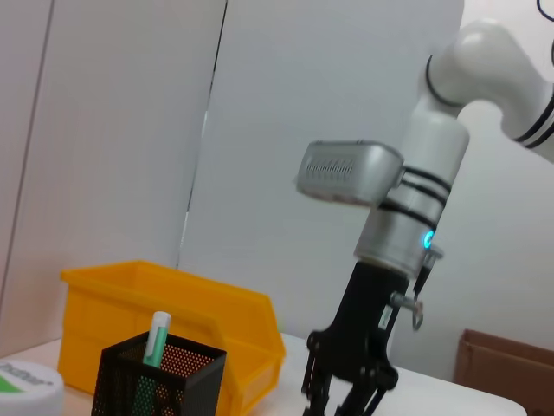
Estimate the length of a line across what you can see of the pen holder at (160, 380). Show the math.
True span ~ 9.3 cm
Edges: (98, 374), (222, 374)
Span in pixels = 222 - 98 = 124 px
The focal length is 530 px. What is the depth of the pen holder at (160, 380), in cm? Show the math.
Depth = focal length * true span / span in pixels = 530 * 9.3 / 124 = 39.8 cm
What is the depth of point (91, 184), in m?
0.686
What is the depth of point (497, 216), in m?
2.814
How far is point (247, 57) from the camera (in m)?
0.952
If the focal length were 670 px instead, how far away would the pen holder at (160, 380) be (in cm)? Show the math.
Depth = focal length * true span / span in pixels = 670 * 9.3 / 124 = 50.3 cm
